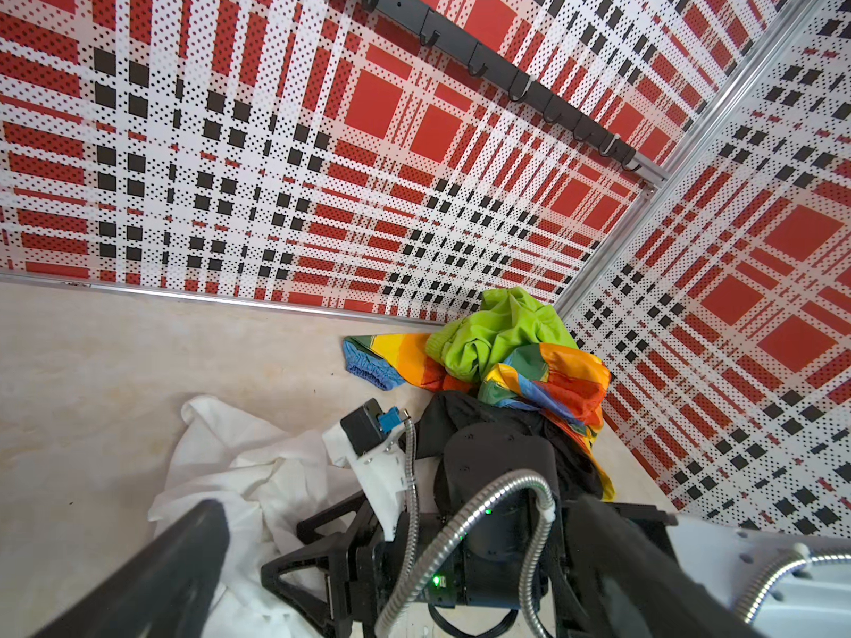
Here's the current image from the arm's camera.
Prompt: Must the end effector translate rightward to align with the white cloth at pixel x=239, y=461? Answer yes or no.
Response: No.

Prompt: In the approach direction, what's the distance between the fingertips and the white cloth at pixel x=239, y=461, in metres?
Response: Close to 0.216 metres.

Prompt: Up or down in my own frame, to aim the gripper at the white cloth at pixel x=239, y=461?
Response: The gripper should go down.

